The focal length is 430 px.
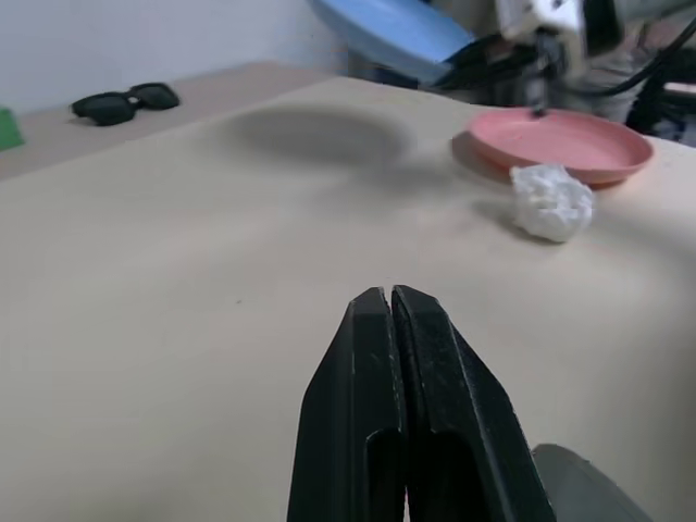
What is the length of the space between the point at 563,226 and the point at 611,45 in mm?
127

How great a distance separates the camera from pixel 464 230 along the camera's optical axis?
0.348 metres

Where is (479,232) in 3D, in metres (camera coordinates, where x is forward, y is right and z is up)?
(0.346, 0.106, 0.025)

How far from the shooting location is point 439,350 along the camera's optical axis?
6.9 centimetres

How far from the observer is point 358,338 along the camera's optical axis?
72 millimetres

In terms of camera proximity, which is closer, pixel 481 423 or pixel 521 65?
pixel 481 423

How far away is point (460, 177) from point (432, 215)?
80 mm

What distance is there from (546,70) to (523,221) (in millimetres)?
110

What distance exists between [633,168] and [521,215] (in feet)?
0.496

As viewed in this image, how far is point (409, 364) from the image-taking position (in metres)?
0.068

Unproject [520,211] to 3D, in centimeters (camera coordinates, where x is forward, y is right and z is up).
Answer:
(33.5, 13.5, 4.0)

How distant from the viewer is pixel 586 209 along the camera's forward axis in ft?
1.042

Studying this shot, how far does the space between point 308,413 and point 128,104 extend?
601 mm

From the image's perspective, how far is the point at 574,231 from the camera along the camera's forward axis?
1.069 ft

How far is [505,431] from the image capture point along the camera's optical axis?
0.198 ft

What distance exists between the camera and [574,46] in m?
0.283

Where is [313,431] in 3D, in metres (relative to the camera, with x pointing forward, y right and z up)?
(0.061, -0.005, -0.024)

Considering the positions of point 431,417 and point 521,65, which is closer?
point 431,417

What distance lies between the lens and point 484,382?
0.068 meters

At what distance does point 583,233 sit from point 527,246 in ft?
0.186
